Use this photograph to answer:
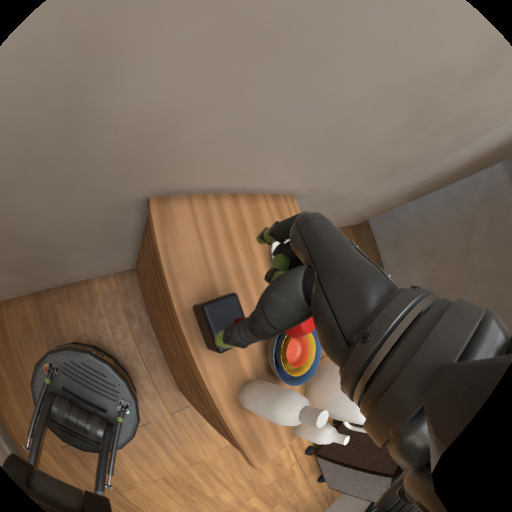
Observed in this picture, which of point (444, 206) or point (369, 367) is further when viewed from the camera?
point (444, 206)

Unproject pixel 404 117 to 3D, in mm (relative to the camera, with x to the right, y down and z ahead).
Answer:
(361, -336, 305)

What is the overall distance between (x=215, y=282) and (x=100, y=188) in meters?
0.310

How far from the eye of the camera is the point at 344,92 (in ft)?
0.755

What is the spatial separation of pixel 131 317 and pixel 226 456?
1134mm

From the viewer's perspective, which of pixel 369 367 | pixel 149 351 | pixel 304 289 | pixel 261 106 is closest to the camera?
pixel 369 367

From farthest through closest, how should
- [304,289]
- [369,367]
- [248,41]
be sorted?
[248,41]
[304,289]
[369,367]

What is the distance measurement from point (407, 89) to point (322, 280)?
0.443 m

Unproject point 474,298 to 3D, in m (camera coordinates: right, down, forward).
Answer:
(3.799, 0.739, 1.894)

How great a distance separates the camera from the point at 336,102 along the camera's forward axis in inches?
10.06

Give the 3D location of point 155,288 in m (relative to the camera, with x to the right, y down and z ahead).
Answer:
(-0.306, 0.099, 0.549)

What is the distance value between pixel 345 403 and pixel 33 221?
0.824 metres

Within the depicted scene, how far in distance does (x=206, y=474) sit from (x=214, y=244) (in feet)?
5.013

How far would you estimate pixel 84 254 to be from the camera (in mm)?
497

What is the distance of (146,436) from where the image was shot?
66.3 cm

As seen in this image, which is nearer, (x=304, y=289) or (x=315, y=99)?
(x=304, y=289)

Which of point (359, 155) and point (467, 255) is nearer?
point (359, 155)

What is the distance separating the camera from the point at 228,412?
0.348 metres

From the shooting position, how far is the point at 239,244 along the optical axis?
0.496 meters

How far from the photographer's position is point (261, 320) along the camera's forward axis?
0.113m

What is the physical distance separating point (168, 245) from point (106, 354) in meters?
0.748

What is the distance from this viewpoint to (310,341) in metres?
0.495

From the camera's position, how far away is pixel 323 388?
437 mm
